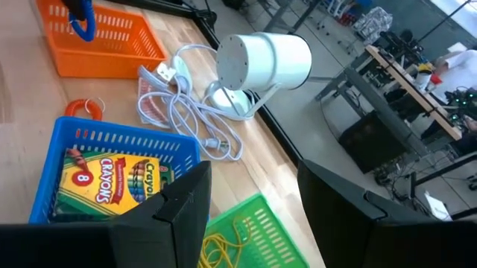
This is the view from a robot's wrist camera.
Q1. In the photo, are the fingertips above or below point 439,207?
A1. The fingertips appear above point 439,207 in the photo.

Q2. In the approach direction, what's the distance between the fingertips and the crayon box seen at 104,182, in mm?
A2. 117 millimeters from the fingertips.

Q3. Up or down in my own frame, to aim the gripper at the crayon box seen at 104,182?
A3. You'd move down.

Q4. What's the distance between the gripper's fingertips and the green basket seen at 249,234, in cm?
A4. 25.8 centimeters from the fingertips.

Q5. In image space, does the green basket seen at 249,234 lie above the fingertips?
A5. No.

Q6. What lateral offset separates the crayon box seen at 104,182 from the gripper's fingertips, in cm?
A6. About 14.7 centimeters left.

